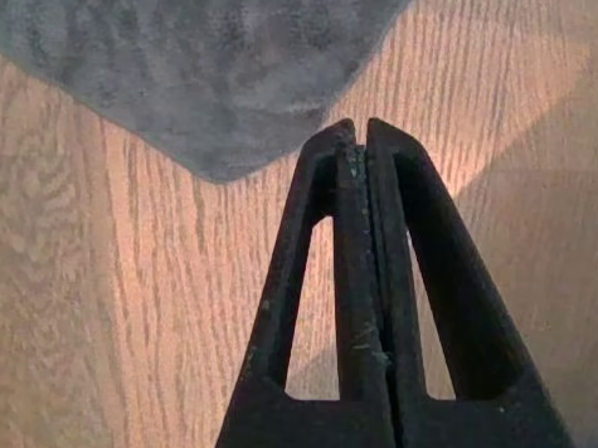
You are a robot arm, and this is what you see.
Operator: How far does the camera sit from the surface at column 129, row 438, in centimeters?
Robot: About 58.5 cm
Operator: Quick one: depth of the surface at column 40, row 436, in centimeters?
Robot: About 58.4 cm
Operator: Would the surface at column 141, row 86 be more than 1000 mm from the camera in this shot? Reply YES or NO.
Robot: NO
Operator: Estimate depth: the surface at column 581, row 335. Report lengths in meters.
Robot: About 0.547 m
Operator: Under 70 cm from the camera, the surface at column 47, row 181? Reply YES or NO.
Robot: YES
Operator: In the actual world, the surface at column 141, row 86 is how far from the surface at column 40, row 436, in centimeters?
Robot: About 27.4 cm
